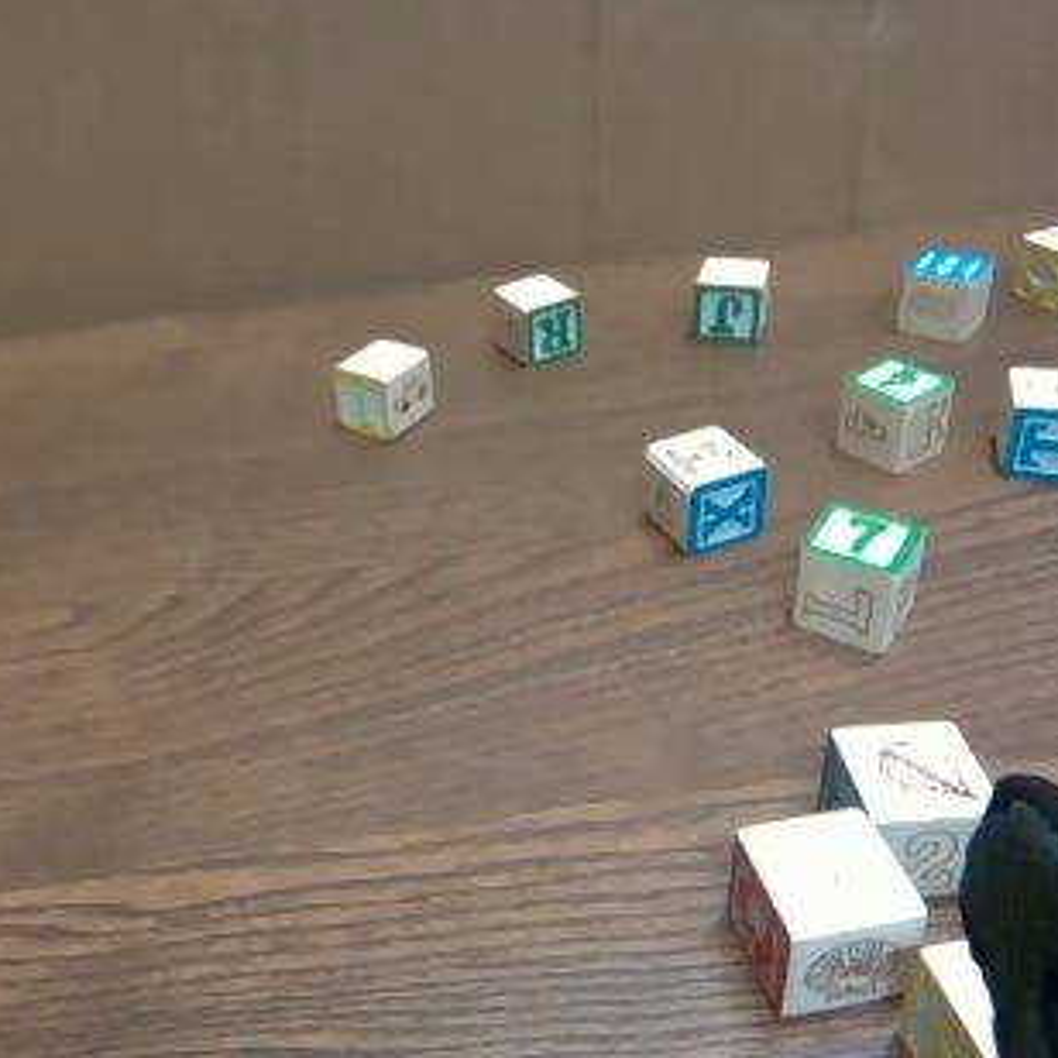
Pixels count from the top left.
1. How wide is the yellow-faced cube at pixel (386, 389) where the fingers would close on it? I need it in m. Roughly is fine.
About 0.04 metres
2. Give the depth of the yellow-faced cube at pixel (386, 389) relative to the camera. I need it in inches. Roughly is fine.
About 18 inches
